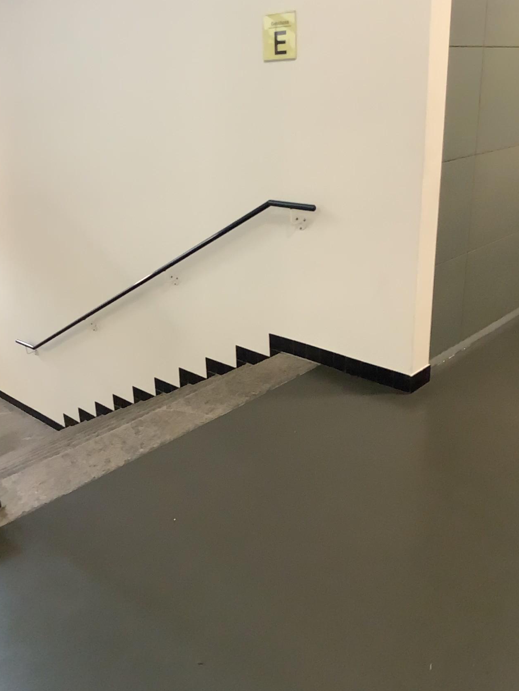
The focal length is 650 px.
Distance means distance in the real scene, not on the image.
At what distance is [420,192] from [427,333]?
0.73 metres

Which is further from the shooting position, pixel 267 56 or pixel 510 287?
pixel 510 287

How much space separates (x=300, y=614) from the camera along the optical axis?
1.95 m

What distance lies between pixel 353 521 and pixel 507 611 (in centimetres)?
58

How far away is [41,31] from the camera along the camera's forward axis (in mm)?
4568

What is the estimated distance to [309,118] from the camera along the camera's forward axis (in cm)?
324

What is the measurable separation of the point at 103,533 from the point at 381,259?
182 cm

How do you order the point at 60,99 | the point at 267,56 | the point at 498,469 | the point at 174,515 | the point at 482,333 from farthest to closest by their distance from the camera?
1. the point at 60,99
2. the point at 482,333
3. the point at 267,56
4. the point at 498,469
5. the point at 174,515

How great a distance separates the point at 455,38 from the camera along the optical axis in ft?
9.67

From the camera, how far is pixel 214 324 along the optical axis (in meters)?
4.26

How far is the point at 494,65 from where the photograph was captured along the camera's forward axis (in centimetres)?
337

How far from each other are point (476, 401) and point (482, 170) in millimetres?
1283

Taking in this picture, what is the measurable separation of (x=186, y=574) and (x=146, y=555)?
0.17 meters

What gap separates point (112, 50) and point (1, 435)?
104 inches

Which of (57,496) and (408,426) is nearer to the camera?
(57,496)

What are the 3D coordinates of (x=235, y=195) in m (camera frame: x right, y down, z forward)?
(-0.14, -0.88, 3.79)

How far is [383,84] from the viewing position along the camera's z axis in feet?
9.55

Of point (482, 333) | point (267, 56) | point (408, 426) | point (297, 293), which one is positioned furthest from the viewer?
point (482, 333)

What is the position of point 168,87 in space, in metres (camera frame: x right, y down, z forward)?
(-0.55, -1.55, 3.88)

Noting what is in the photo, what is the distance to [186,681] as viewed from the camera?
175cm

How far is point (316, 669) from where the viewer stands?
1.77 m

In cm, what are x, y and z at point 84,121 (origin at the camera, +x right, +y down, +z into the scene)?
(-122, -157, 453)

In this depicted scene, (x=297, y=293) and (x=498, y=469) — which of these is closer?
(x=498, y=469)
